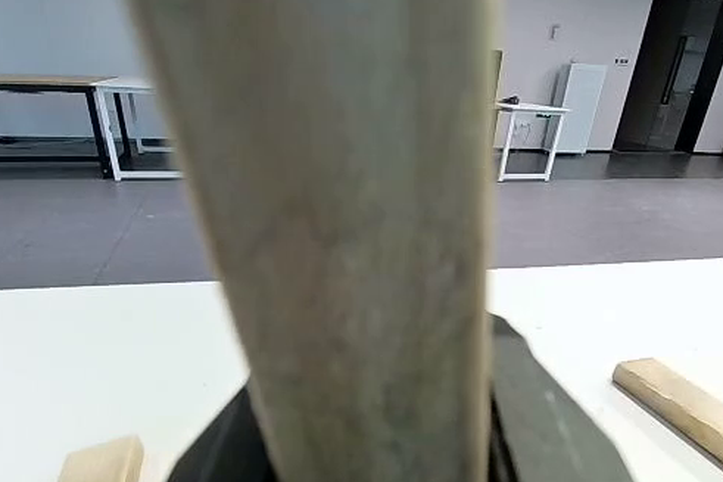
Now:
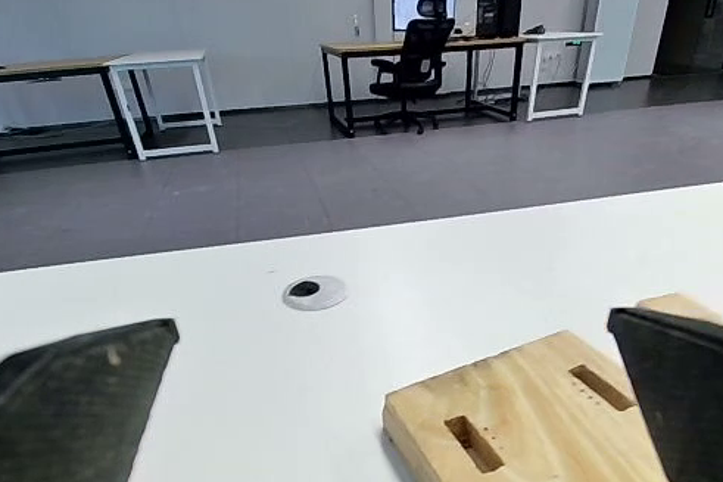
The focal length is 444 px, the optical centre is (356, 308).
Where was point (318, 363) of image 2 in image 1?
hidden
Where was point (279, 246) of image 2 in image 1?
hidden
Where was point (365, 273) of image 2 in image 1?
hidden
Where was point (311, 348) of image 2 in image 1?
hidden
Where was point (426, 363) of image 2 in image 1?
hidden
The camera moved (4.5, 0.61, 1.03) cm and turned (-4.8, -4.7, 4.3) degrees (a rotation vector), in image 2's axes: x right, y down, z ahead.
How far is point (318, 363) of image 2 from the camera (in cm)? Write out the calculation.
Same point in image 1: hidden, so can't triangulate
Depth by eye ≈ 33.5 cm
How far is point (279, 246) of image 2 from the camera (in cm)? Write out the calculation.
Same point in image 1: hidden, so can't triangulate
Depth by eye ≈ 49.3 cm
